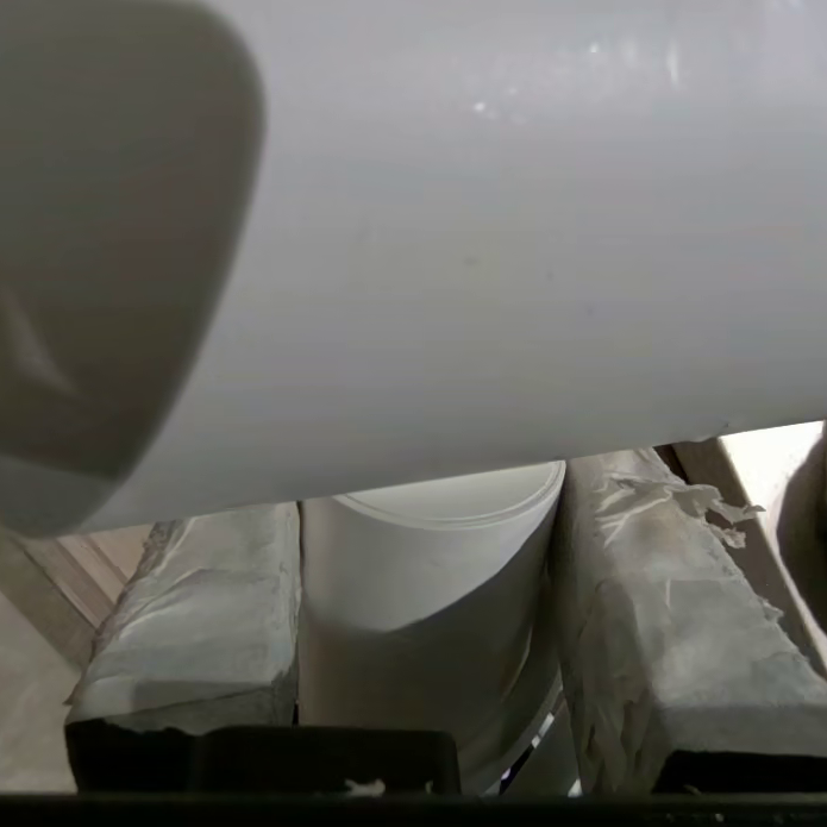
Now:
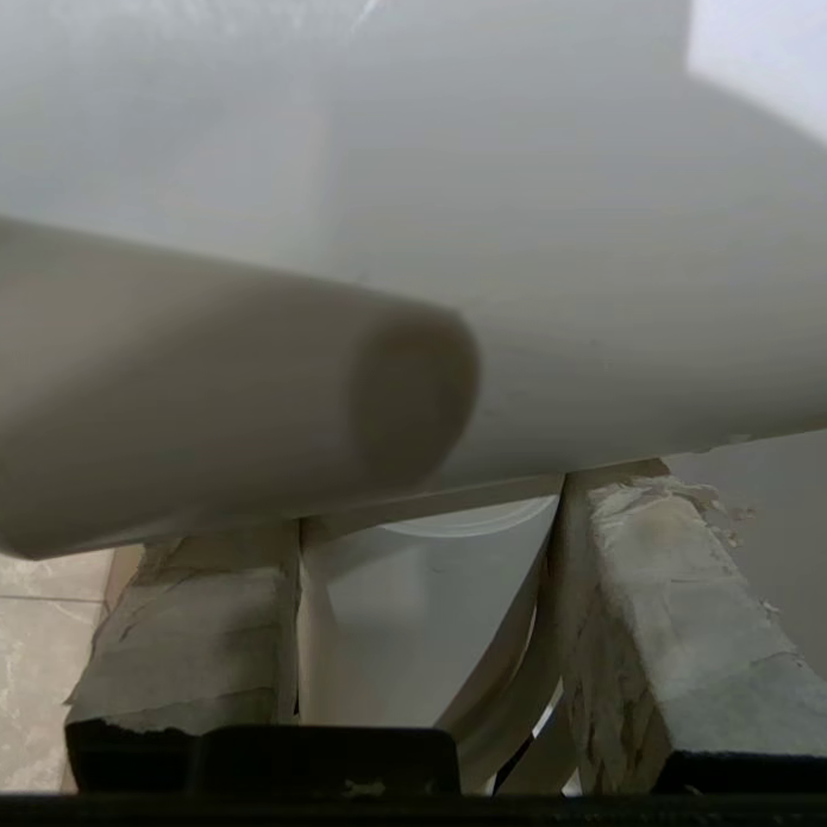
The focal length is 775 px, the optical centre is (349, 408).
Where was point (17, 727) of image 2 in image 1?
out of view
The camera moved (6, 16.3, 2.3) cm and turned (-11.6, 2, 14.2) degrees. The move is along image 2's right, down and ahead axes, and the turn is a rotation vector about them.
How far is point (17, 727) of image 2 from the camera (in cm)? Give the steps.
Same point in image 1: out of view, so can't triangulate
Depth ~ 109.9 cm
